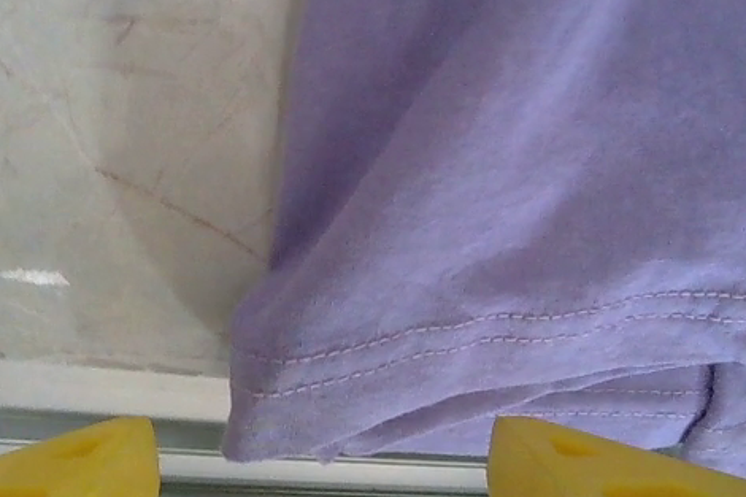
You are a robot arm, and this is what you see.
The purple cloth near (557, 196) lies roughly 0.075 metres from the fingertips.
